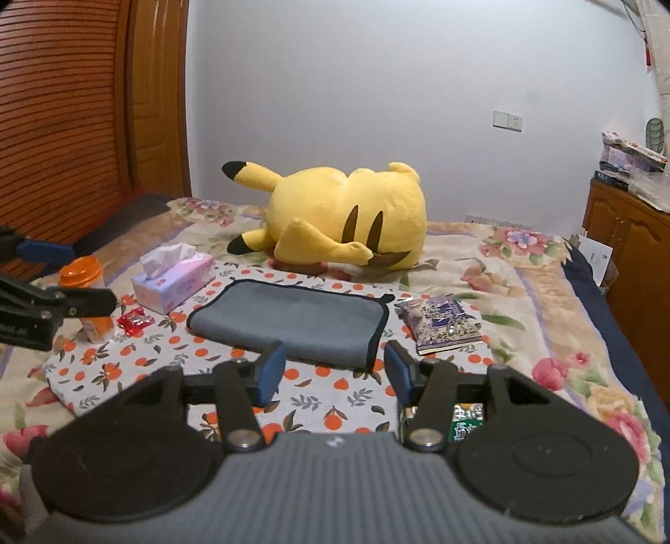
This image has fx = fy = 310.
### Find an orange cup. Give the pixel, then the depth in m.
[82, 272], 0.4m

